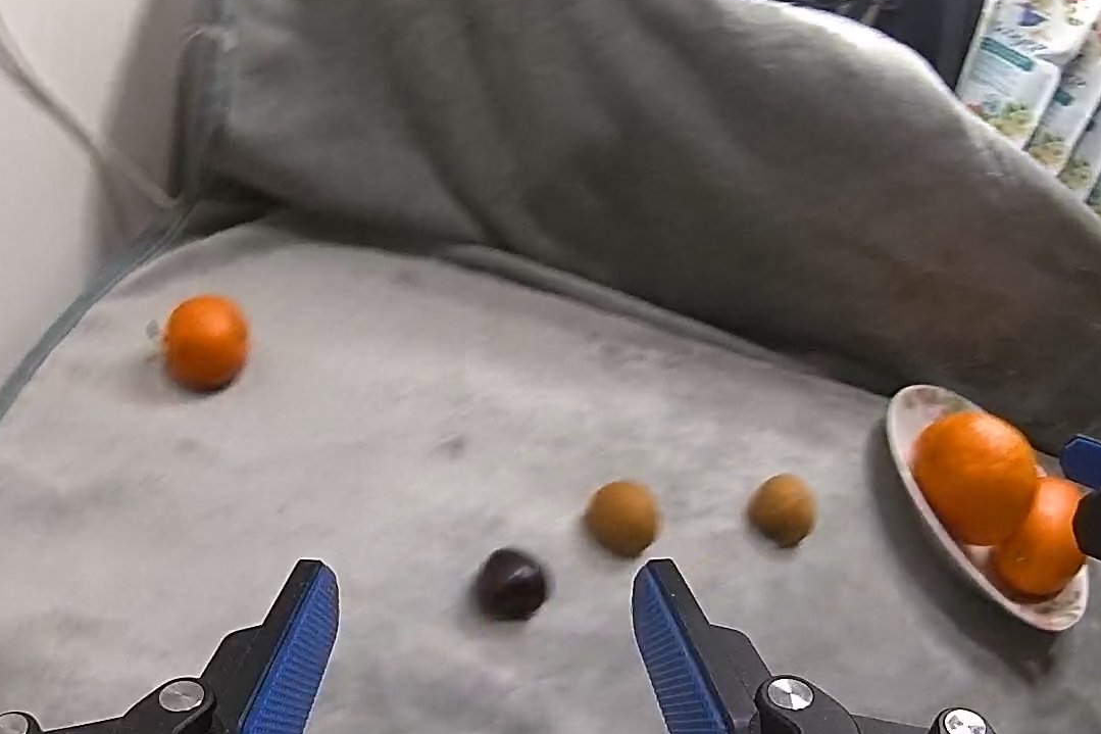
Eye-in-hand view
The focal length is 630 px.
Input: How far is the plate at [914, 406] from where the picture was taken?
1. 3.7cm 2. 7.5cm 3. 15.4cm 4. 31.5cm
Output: 4.
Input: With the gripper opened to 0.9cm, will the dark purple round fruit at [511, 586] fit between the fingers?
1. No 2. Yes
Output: 1.
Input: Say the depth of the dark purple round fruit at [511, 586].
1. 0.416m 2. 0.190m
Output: 2.
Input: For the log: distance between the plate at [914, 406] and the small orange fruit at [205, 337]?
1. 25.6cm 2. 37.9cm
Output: 2.
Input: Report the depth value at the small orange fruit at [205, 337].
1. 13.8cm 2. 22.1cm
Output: 2.
